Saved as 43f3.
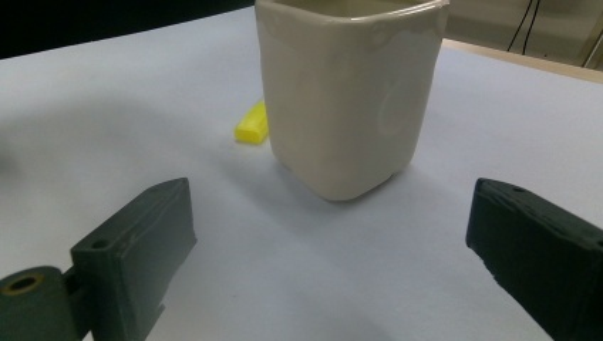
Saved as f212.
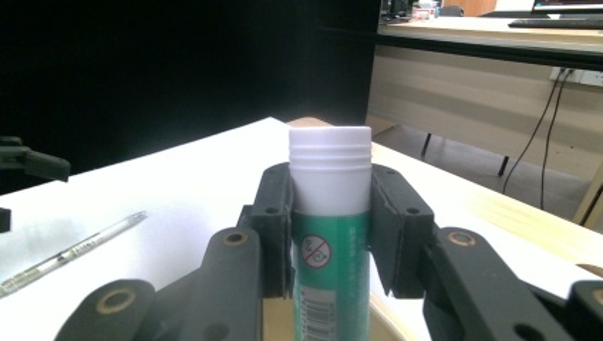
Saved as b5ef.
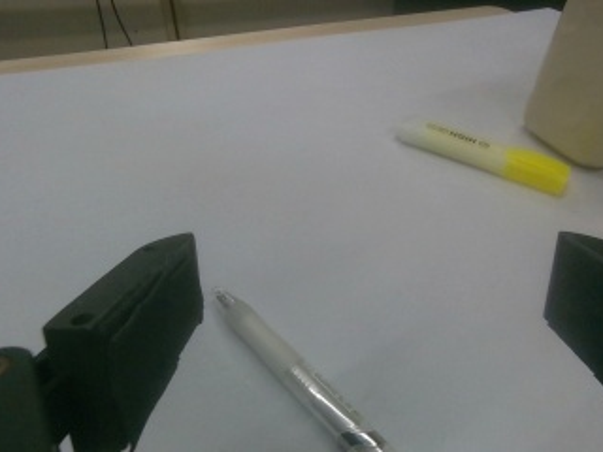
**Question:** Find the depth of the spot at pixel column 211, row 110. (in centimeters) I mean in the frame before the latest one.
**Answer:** Around 80.7 cm

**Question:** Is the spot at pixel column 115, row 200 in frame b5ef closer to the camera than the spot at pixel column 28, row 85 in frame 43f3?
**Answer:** Yes

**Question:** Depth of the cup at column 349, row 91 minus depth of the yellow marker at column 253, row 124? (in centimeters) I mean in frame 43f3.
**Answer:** Around -10.7 cm

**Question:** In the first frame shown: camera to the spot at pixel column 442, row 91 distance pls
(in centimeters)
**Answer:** Around 30.3 cm

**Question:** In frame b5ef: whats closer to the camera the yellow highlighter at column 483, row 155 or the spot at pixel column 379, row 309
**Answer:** The spot at pixel column 379, row 309

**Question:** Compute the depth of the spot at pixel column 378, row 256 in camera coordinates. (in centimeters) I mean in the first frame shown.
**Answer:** Around 16.2 cm

